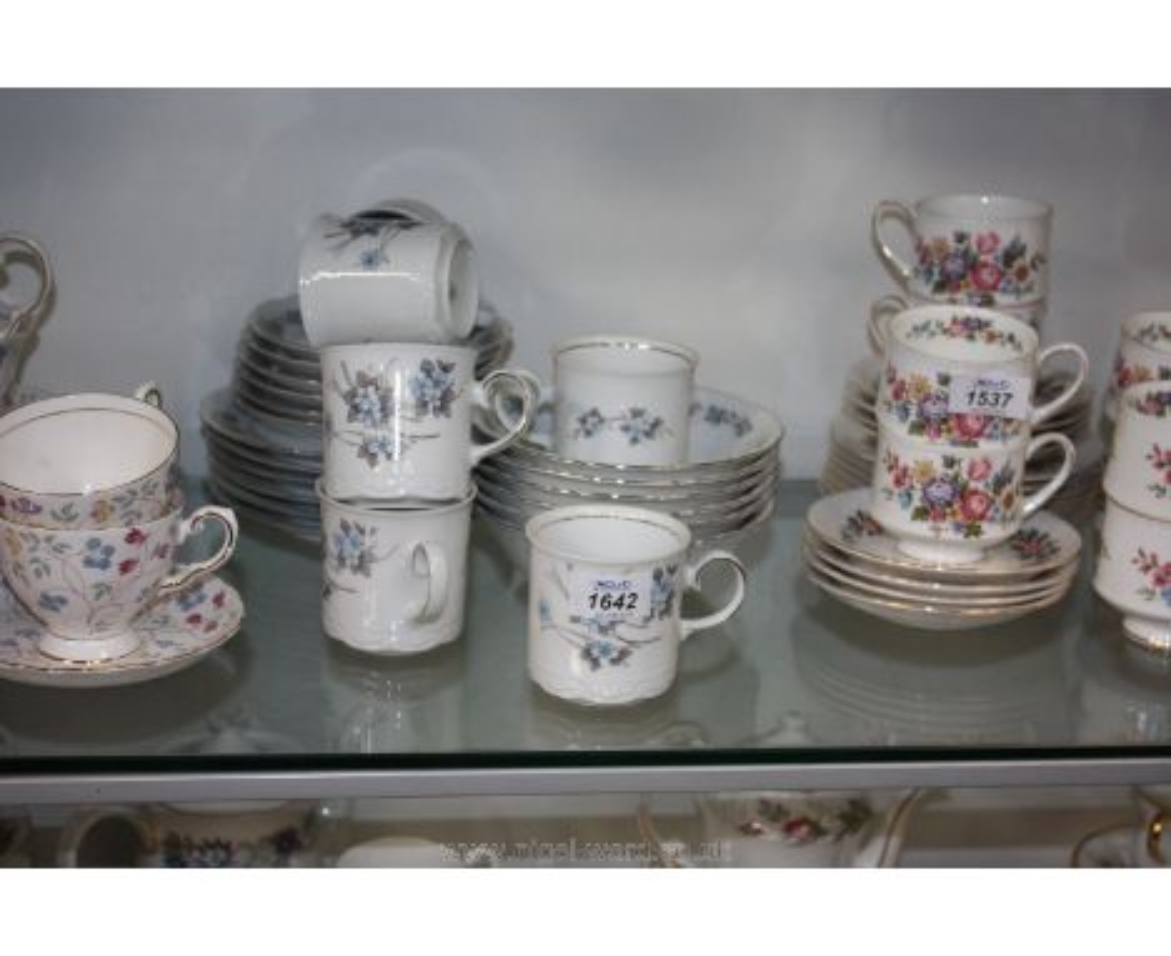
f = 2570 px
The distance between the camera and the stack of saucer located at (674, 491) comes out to 1.31 m.
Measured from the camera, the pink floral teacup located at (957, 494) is 1.28 m away.
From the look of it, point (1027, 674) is 1.29 m from the camera.
